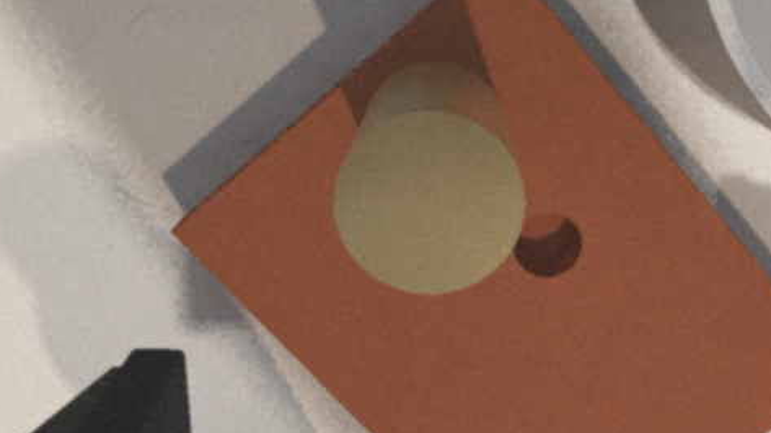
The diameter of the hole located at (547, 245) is 1.6 cm.
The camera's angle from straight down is 18°.
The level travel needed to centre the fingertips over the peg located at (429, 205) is 1.9 cm.
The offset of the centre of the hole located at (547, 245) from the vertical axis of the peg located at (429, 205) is 3.6 cm.
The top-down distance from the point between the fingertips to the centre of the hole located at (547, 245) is 1.8 cm.
